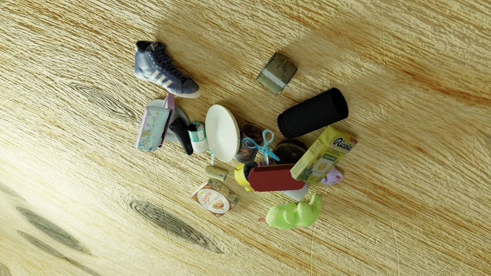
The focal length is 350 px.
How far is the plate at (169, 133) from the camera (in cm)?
122.7
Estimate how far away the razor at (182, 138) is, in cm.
121.2
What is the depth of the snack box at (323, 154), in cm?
97.7
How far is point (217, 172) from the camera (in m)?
1.266
